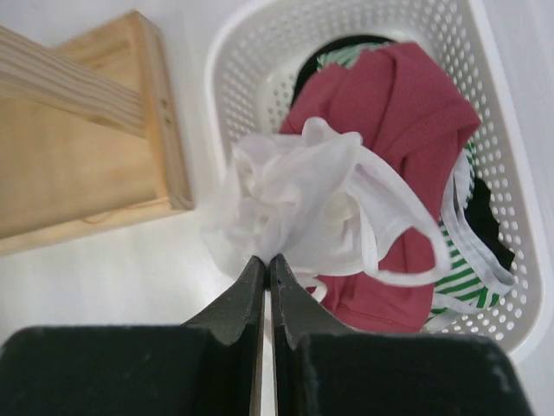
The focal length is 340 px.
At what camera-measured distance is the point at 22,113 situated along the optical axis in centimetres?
49.6

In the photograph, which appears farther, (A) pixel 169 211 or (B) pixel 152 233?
(B) pixel 152 233

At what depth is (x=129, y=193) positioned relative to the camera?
444mm

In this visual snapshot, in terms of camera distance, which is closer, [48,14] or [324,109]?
[324,109]

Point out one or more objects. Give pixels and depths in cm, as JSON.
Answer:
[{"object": "white basket", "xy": [511, 217], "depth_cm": 27.1}]

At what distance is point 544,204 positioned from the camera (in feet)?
1.04

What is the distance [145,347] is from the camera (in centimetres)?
3.2

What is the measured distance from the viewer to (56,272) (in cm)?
48.4

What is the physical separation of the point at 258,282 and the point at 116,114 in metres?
0.31

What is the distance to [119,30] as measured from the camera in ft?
1.32

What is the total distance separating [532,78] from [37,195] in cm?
62.5

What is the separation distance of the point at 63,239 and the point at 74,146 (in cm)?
13.1

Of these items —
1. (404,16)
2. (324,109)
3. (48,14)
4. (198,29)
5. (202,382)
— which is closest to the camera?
(202,382)

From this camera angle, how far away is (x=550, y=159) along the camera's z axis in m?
0.32

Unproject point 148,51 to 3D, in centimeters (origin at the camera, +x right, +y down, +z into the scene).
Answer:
(-15.0, -18.5, 39.2)

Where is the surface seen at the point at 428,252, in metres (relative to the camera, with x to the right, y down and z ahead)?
(0.129, 0.036, 0.288)

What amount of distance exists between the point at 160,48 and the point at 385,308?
39.5 centimetres

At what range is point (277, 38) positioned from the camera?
1.126 ft
